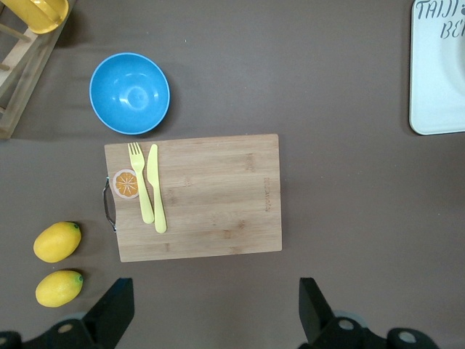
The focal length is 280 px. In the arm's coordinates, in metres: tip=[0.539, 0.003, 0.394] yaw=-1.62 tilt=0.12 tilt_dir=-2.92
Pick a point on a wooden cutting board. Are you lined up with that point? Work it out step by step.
Wooden cutting board: pixel (220, 185)
Going straight down, the gripper lands at: (223, 170)
Error right in the picture ≈ -0.006 m
Error up in the picture ≈ -0.027 m
Picture right, in the arm's axes = (cos(yaw), sin(yaw)) = (cos(-1.62), sin(-1.62)) = (-0.049, -0.999)
Picture up, in the arm's axes = (-sin(yaw), cos(yaw)) = (0.999, -0.049)
Move = error right × picture right + error up × picture up = -0.006 × (-0.049, -0.999) + (-0.027) × (0.999, -0.049) = (-0.027, 0.007) m
New position = tip + move = (0.539, 0.003) + (-0.027, 0.007) = (0.512, 0.010) m
Distance to move = √((-0.027)² + 0.007²) = 0.028 m
Lined up (within 0.02 m)? 0.028 ≥ 0.02, so no
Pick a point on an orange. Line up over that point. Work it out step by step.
Orange: pixel (125, 181)
Going straight down, the gripper lands at: (223, 170)
Error right in the picture ≈ -0.186 m
Error up in the picture ≈ -0.015 m
Picture right, in the arm's axes = (cos(yaw), sin(yaw)) = (cos(-1.62), sin(-1.62)) = (-0.049, -0.999)
Picture up, in the arm's axes = (-sin(yaw), cos(yaw)) = (0.999, -0.049)
Move = error right × picture right + error up × picture up = -0.186 × (-0.049, -0.999) + (-0.015) × (0.999, -0.049) = (-0.006, 0.187) m
New position = tip + move = (0.539, 0.003) + (-0.006, 0.187) = (0.533, 0.190) m
Distance to move = √((-0.006)² + 0.187²) = 0.187 m
Lined up before the move (within 0.02 m)? 0.187 ≥ 0.02, so no
